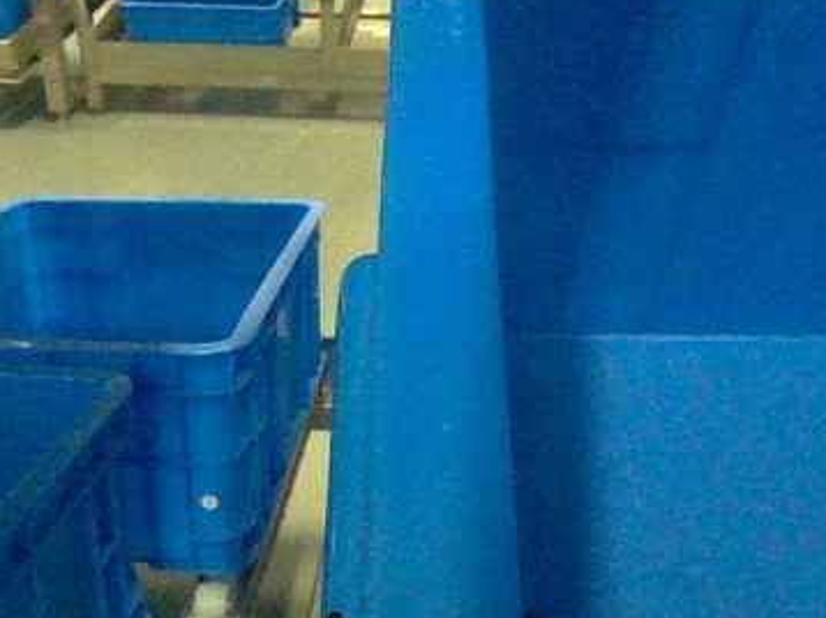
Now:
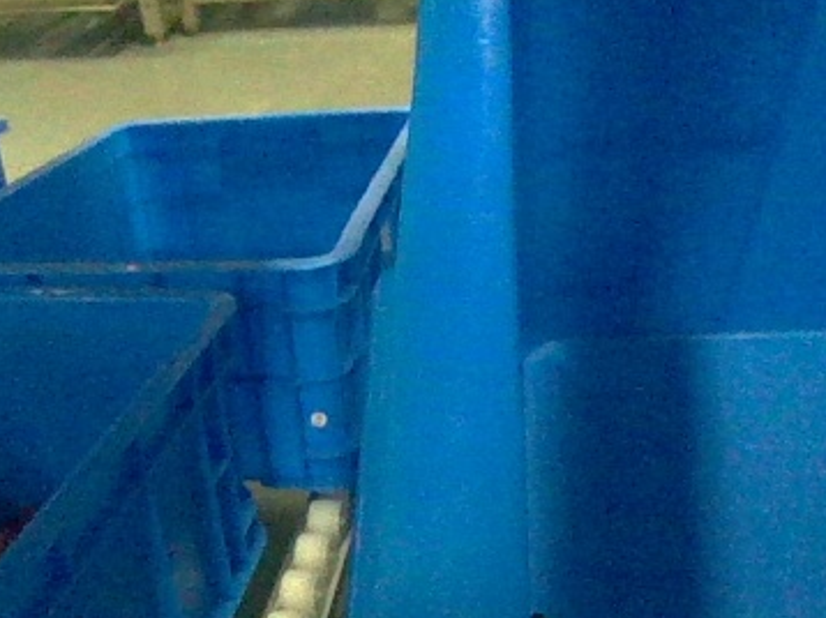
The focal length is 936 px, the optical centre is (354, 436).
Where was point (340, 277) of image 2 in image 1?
[236, 363]
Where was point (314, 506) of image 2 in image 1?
[202, 589]
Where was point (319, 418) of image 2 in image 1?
[210, 501]
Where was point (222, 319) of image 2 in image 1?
[117, 399]
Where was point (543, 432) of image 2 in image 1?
hidden
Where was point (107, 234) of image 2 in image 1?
[0, 307]
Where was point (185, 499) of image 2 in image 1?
[71, 580]
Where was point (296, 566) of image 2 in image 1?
out of view
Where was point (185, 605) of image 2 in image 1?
out of view
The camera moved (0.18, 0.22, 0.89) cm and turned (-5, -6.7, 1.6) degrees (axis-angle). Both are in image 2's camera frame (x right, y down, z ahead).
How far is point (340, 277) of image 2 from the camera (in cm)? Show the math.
Match in image 1: (236, 363)
Lens distortion: small
With the camera's turn undone = (236, 363) rotated by (5, 6.7, -1.6) degrees = (342, 283)
Disparity in y = 283 - 277 = 6 px, too small to triangulate
Depth ≈ 53.0 cm
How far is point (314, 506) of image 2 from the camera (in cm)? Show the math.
Match in image 1: (202, 589)
Lens distortion: small
With the camera's turn undone = (202, 589) rotated by (5, 6.7, -1.6) degrees = (317, 507)
Disparity in x = 317 - 314 = 3 px, too small to triangulate
Depth ≈ 60.7 cm
